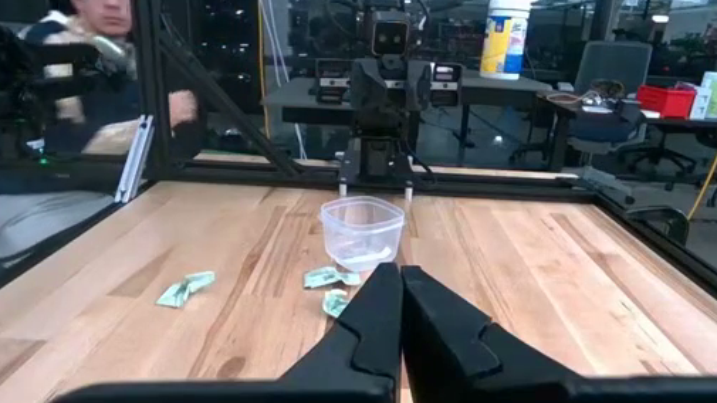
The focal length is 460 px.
Work out how far point [598, 102] is from the camera's viewpoint. (in meters) Use a full sentence.
Seen from the camera, point [598, 102] lies at a depth of 2.679 m.
How far from the camera would you say point [575, 341] is (meters)? Use a full sentence.
Measured from the camera, point [575, 341] is 0.406 m away.
Point [675, 56] closer than point [347, 284]? Answer yes or no.
No
Please report the distance between the lens and point [287, 203]. (in meters) Use a full sentence.
From where the picture was taken, point [287, 203] is about 0.690 m away.
How far off is point [247, 247] from whoever took this picture (meters)? Use a full sentence.
From where the picture was taken, point [247, 247] is about 0.547 m away.
Quick one: depth of point [446, 324] (meters)? Use a full sentence.
From the viewpoint of this photo, point [446, 324] is 0.075 m away.
